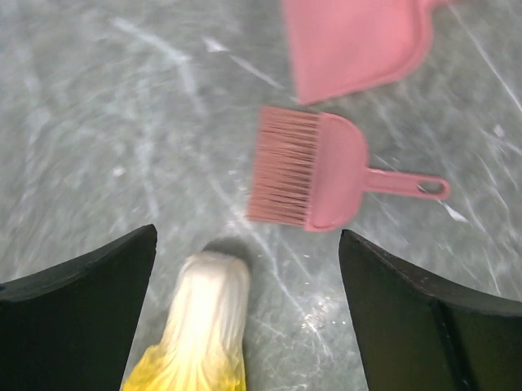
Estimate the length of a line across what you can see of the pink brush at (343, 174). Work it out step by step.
Real size ≈ 19.7 cm
Edge pixels: (254, 163), (450, 189)
Apparent size = √((450 - 254)² + (189 - 163)²) = 198 px
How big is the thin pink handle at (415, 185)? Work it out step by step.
Real size ≈ 8.3 cm
Edge pixels: (364, 179), (449, 190)
Apparent size = √((449 - 364)² + (190 - 179)²) = 86 px
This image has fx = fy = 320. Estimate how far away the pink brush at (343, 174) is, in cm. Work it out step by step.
Depth = focal length × real size / apparent size = 320 × 19.7 / 198 = 31.8 cm
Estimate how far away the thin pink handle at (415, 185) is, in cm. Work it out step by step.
Depth = focal length × real size / apparent size = 320 × 8.3 / 86 = 30.9 cm
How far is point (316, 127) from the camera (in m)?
0.328
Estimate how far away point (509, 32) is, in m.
0.293
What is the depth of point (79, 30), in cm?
36.3
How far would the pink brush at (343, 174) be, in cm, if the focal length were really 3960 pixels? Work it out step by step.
Depth = focal length × real size / apparent size = 3960 × 19.7 / 198 = 394.0 cm
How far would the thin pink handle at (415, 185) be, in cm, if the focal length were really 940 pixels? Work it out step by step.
Depth = focal length × real size / apparent size = 940 × 8.3 / 86 = 90.7 cm
